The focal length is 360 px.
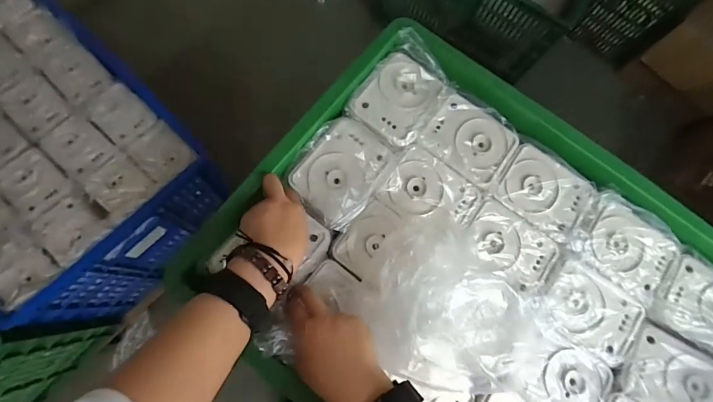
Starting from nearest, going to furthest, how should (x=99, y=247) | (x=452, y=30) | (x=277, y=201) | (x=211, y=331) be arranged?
1. (x=211, y=331)
2. (x=277, y=201)
3. (x=99, y=247)
4. (x=452, y=30)

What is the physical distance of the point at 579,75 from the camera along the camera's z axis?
1573mm

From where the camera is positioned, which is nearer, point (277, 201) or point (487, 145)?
point (277, 201)

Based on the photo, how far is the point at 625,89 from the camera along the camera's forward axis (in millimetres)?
1436

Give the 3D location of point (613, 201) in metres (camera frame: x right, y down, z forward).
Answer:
(0.341, 0.000, 0.479)

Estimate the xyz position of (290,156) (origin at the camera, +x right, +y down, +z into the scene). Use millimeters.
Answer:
(-84, -56, 460)

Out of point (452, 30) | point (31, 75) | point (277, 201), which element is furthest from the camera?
point (452, 30)

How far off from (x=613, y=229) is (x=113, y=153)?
0.878 metres

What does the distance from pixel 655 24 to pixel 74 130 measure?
1.744 m

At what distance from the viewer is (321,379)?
0.325 m

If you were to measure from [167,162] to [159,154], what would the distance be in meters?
0.022

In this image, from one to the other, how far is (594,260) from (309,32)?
1.259 m

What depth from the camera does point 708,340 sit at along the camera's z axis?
0.447m

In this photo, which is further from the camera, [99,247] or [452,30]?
[452,30]

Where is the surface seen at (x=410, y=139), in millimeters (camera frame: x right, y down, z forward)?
(73, -83, 490)

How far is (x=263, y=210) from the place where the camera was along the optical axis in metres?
0.385

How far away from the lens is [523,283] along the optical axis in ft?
1.558

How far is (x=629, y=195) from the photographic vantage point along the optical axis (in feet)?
1.600

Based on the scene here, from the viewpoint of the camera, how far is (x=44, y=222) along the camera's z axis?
0.677 meters

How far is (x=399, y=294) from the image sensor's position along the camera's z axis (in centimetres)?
37.7

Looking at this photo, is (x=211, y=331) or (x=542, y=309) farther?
(x=542, y=309)

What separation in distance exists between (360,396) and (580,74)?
5.718 ft

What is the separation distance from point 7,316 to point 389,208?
69.2 centimetres
